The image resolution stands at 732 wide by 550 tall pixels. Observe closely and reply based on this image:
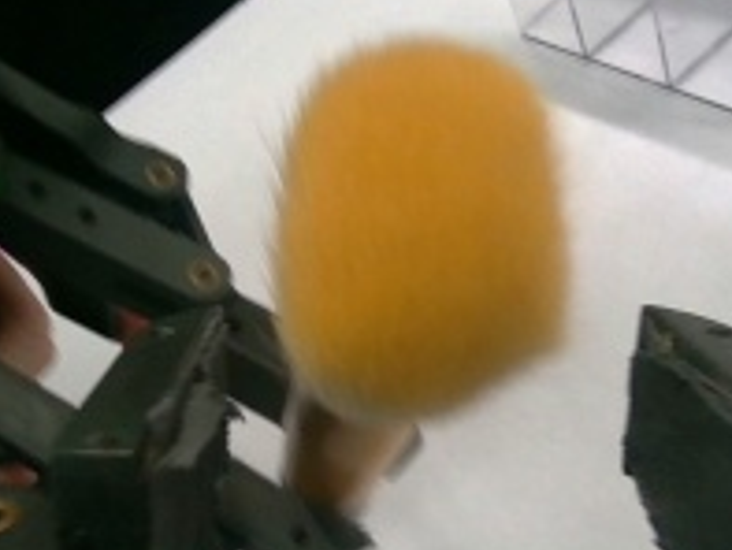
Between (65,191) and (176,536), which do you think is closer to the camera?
(176,536)

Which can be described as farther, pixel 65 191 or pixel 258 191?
pixel 258 191

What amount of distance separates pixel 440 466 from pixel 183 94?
0.29m

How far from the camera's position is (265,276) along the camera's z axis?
333 mm

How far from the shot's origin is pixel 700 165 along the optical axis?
27.2 cm

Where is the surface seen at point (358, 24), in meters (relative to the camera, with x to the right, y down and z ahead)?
(-0.004, -0.127, 0.422)

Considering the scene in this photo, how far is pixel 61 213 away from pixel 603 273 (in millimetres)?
174

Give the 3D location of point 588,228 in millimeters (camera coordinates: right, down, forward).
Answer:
(75, -15, 276)

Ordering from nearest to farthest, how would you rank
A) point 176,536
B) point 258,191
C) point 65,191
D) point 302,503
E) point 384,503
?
point 176,536 < point 302,503 < point 65,191 < point 384,503 < point 258,191

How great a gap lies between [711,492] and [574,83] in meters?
0.27

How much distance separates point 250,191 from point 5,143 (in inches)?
8.48

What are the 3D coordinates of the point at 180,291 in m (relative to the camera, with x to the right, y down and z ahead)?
(-0.035, 0.003, 0.150)

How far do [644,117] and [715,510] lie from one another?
9.37 inches

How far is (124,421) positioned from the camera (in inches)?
2.76

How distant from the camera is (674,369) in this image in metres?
0.09

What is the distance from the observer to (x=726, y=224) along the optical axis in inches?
9.97

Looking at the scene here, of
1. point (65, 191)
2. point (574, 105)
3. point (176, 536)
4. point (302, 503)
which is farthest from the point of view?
point (574, 105)

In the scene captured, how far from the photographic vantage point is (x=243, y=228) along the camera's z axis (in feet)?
1.18

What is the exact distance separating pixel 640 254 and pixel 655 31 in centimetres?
8.0

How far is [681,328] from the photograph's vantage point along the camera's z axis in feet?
0.31

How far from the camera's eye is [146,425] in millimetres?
70

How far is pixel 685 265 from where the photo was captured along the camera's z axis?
0.822 ft

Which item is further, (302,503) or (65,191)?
(65,191)
